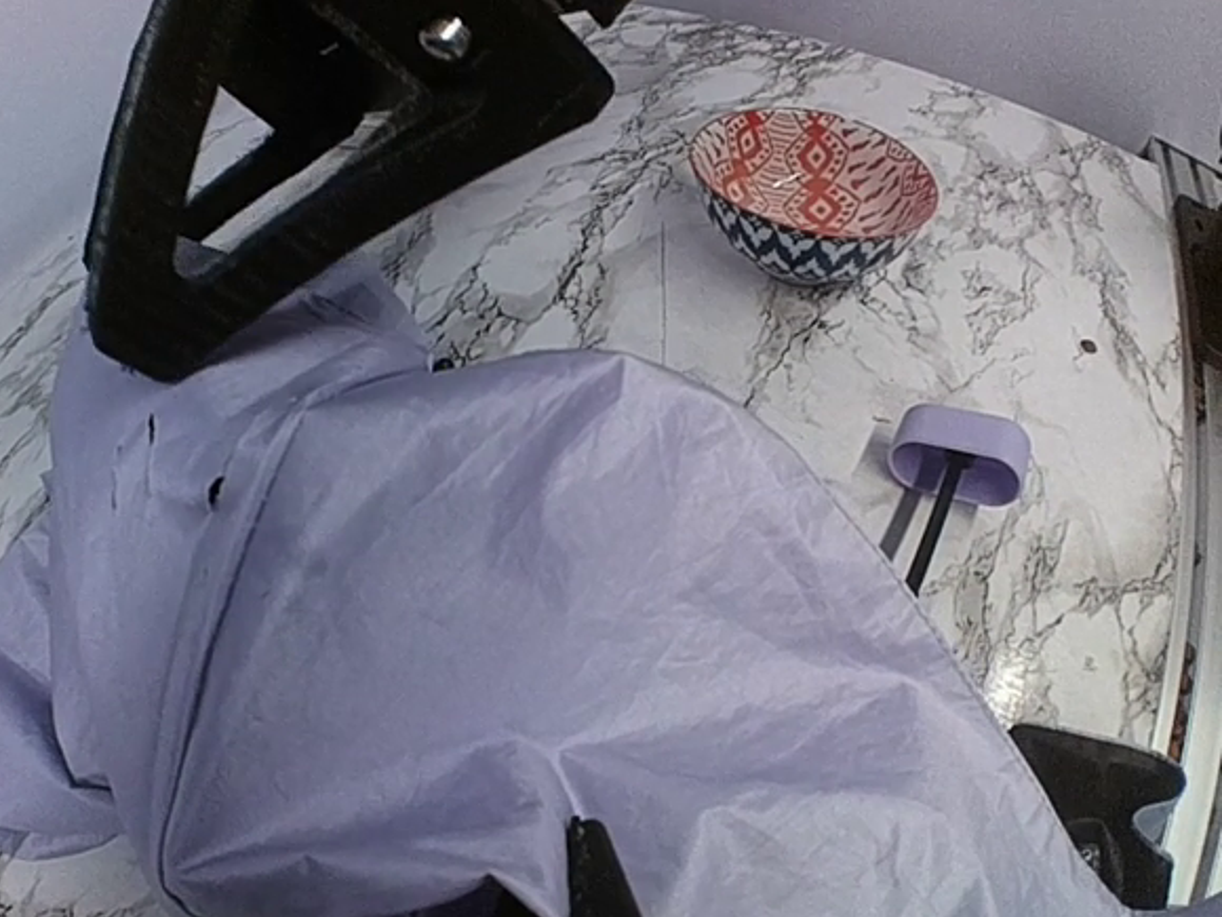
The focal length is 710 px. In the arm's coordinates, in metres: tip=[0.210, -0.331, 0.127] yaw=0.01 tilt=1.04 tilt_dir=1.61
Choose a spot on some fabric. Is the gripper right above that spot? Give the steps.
Fabric: pixel (348, 618)
Spot straight below the gripper: (592, 883)
Gap right in the image ≈ -0.031 m
Gap up in the image ≈ 0.031 m
Image right, in the arm's axes = (cos(yaw), sin(yaw)) = (cos(0.01), sin(0.01)) = (1.000, 0.010)
Image up, in the arm's axes = (-sin(yaw), cos(yaw)) = (-0.010, 1.000)
Move = gap right * image right + gap up * image up = -0.031 * (1.000, 0.010) + 0.031 * (-0.010, 1.000) = (-0.031, 0.031) m
New position = tip + move = (0.210, -0.331) + (-0.031, 0.031) = (0.179, -0.300) m
Distance to move = sqrt((-0.031)^2 + 0.031^2) = 0.044 m
Lined up (within 0.02 m)? 0.044 >= 0.02, so no
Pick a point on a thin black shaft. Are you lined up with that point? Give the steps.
Thin black shaft: pixel (957, 460)
Spot straight below the gripper: (592, 883)
Gap right in the image ≈ 0.141 m
Gap up in the image ≈ 0.130 m
Image right, in the arm's axes = (cos(yaw), sin(yaw)) = (cos(0.01), sin(0.01)) = (1.000, 0.010)
Image up, in the arm's axes = (-sin(yaw), cos(yaw)) = (-0.010, 1.000)
Move = gap right * image right + gap up * image up = 0.141 * (1.000, 0.010) + 0.130 * (-0.010, 1.000) = (0.140, 0.131) m
New position = tip + move = (0.210, -0.331) + (0.140, 0.131) = (0.350, -0.200) m
Distance to move = sqrt(0.140^2 + 0.131^2) = 0.192 m
Lined up (within 0.02 m)? 0.192 >= 0.02, so no
